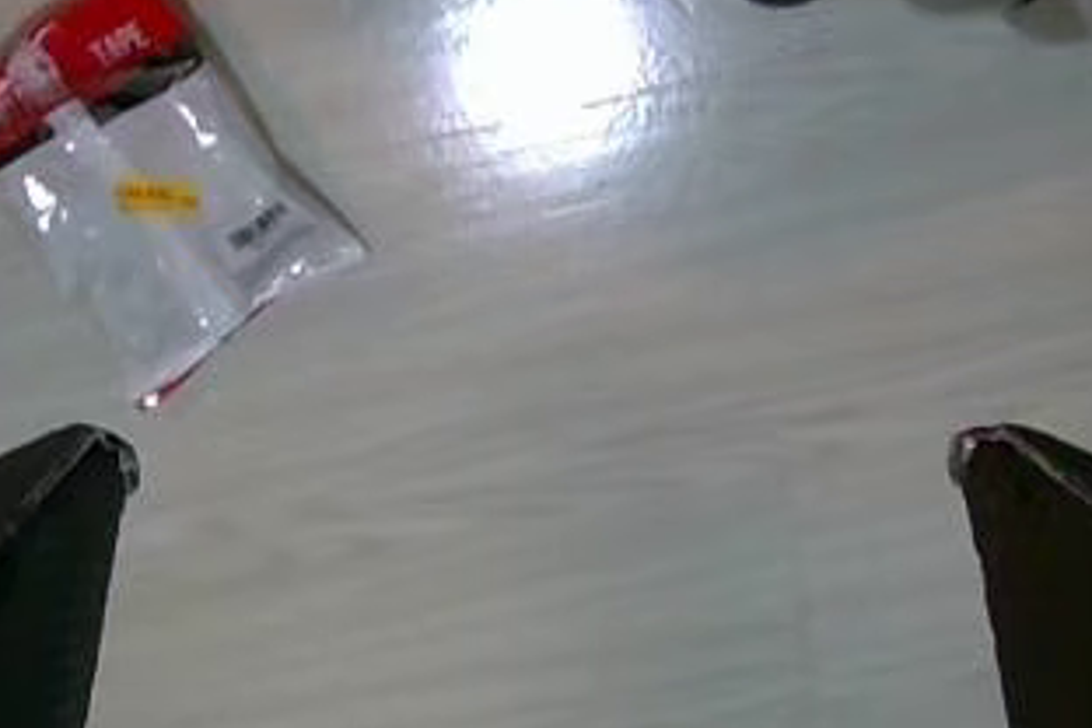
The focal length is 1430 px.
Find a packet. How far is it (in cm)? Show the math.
Position in the image: (134, 166)
Edge pixels: (22, 22), (247, 322)
Apparent size = sqrt((247 - 22)**2 + (322 - 22)**2) = 375 px
Actual size ~ 15.9 cm
Depth = focal length * actual size / apparent size = 1430 * 15.9 / 375 = 60.6 cm
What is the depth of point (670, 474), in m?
0.680
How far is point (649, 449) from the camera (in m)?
0.678
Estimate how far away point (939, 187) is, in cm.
59.5
